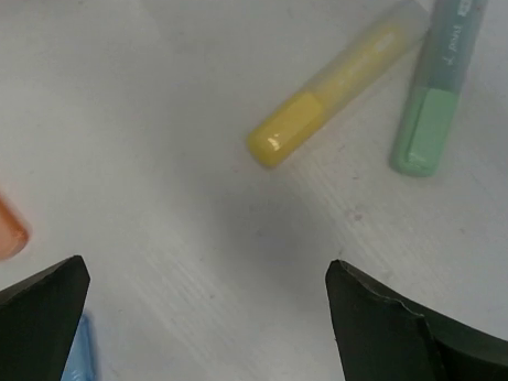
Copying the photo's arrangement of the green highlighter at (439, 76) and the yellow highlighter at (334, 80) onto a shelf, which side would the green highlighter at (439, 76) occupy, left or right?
Right.
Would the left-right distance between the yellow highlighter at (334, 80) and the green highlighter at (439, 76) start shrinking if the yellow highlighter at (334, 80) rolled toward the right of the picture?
Yes.
